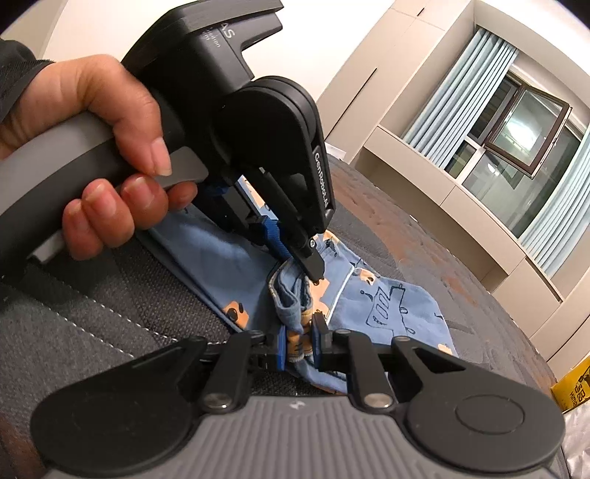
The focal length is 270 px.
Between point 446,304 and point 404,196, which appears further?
point 404,196

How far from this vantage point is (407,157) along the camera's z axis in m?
1.658

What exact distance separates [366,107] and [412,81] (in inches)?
16.47

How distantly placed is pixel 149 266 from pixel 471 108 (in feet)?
8.092

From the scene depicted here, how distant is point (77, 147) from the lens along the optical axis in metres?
0.081

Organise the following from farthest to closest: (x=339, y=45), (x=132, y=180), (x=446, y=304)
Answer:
1. (x=339, y=45)
2. (x=446, y=304)
3. (x=132, y=180)

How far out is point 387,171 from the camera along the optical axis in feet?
6.823

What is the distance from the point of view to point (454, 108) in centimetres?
175.5

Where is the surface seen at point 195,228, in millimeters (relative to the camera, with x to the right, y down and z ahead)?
(-69, -20, 172)

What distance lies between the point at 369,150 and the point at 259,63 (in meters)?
0.952

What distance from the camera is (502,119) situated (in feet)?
5.593

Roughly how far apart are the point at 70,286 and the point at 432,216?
2200 millimetres

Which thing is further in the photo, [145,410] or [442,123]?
[442,123]

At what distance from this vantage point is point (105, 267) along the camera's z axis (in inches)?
4.71

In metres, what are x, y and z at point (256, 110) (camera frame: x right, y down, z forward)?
(-0.018, -0.061, 0.101)

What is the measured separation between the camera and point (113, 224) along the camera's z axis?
3.89 inches

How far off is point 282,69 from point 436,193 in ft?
4.265

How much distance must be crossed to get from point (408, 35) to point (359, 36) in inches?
15.28

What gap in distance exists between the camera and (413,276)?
0.453 m

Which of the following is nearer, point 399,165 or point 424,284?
point 424,284

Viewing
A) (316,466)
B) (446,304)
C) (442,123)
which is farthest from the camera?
(442,123)

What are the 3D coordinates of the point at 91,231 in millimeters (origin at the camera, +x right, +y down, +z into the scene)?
(-90, -12, 94)

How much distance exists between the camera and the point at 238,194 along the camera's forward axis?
180 mm
